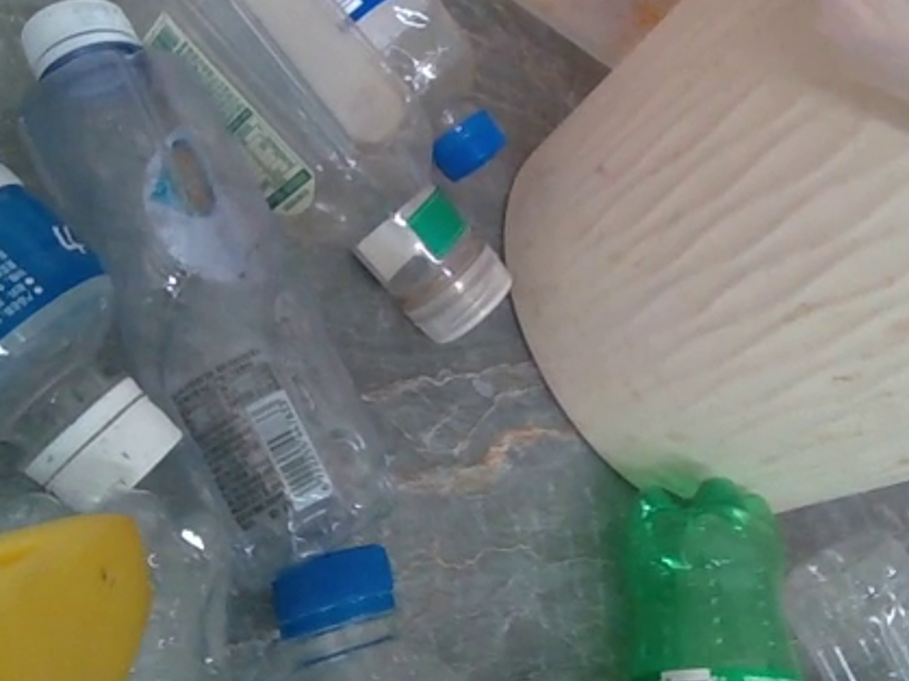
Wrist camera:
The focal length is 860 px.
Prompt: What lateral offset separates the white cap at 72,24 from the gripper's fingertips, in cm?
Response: Left: 14.8 cm.

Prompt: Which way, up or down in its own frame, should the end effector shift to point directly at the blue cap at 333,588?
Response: Down.

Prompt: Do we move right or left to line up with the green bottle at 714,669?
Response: Right.

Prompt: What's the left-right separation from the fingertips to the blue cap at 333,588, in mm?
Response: Left: 60 mm.

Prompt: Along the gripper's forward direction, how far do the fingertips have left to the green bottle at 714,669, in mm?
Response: Around 124 mm.

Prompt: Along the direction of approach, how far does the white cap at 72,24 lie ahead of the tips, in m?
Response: Around 0.188 m.

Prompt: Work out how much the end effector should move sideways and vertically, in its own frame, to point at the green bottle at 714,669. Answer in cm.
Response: Right: 5.3 cm; down: 18.1 cm.

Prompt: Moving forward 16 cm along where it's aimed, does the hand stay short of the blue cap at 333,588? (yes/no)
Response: No.

